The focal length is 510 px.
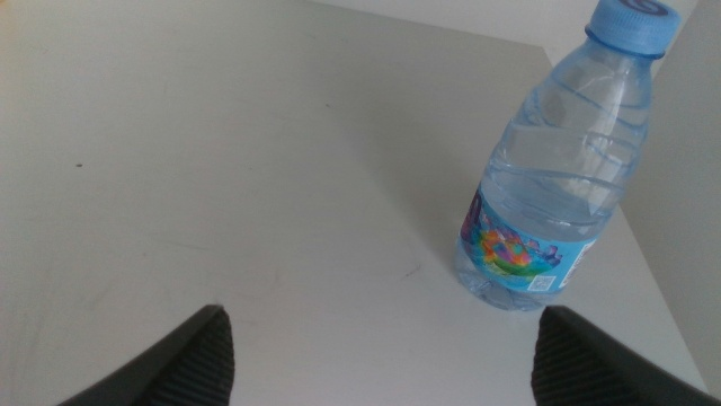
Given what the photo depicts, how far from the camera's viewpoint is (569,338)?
0.100 m

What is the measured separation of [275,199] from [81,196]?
0.110 m

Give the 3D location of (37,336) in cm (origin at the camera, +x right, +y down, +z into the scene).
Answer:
(-14.5, 6.1, 23.0)

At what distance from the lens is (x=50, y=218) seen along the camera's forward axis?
0.920ft

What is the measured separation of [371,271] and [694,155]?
1.360 feet

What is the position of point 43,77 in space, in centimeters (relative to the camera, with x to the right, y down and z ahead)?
(-23.2, -9.1, 37.4)

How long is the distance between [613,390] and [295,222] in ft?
0.795

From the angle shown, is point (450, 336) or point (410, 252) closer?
point (450, 336)

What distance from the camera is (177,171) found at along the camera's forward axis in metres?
0.326

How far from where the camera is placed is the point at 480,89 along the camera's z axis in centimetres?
49.0

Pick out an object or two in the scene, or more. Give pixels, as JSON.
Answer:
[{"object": "water bottle", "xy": [558, 170]}]

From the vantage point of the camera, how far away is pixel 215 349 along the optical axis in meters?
0.104

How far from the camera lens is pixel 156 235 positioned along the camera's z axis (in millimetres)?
285

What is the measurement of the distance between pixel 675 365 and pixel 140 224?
308mm

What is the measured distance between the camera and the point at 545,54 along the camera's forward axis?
58.8 cm

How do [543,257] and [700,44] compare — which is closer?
[543,257]

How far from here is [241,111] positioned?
0.391 metres

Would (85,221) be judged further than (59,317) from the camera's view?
Yes
